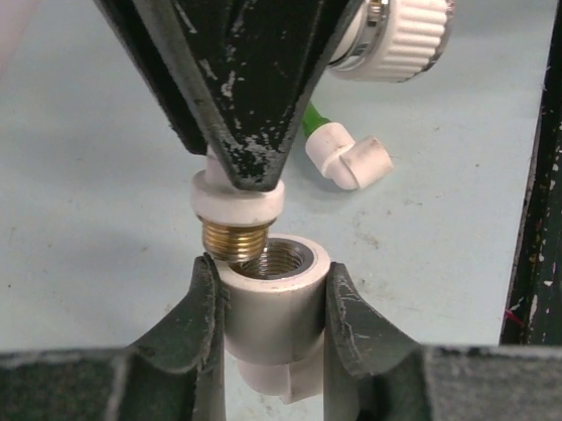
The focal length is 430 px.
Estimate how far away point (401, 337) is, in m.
0.084
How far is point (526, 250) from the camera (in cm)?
30.0
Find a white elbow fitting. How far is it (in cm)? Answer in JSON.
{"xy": [350, 162], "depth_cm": 33.1}
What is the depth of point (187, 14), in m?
0.080
